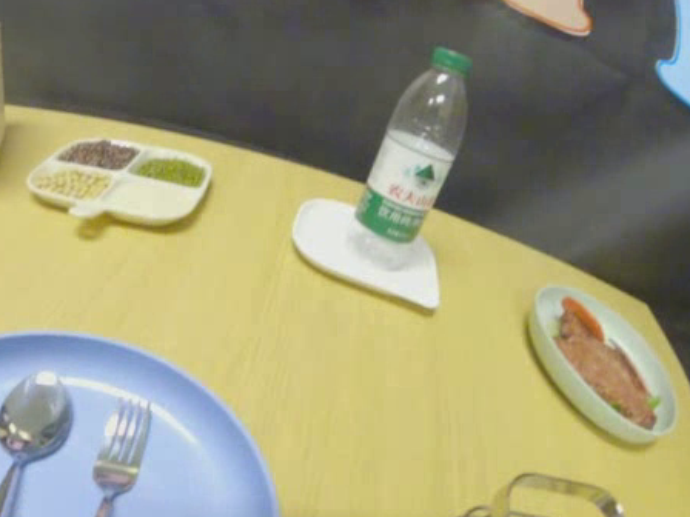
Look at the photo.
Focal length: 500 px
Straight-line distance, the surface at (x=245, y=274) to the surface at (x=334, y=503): 213 millimeters.
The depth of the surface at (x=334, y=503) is 241 millimeters.
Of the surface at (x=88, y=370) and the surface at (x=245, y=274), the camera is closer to the surface at (x=88, y=370).
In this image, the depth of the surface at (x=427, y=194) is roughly 423 millimeters.
